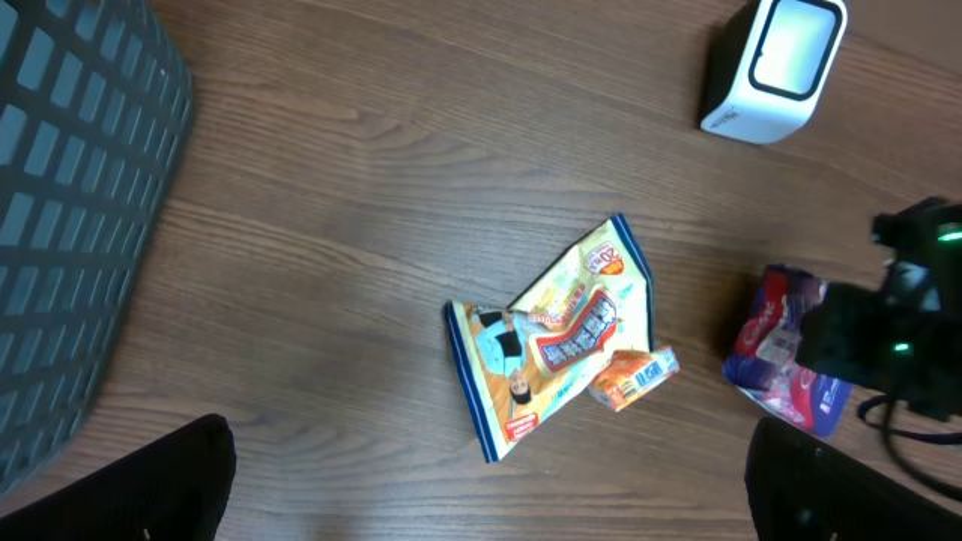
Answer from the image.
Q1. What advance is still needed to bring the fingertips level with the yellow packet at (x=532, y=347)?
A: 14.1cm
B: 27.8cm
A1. B

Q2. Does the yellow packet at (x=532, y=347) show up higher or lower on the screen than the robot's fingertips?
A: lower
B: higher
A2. B

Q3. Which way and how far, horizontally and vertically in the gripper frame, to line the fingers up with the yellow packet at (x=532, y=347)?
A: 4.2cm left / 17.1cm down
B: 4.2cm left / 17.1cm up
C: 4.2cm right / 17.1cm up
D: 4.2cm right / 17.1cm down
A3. D

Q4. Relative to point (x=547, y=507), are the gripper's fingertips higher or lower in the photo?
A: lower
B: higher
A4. B

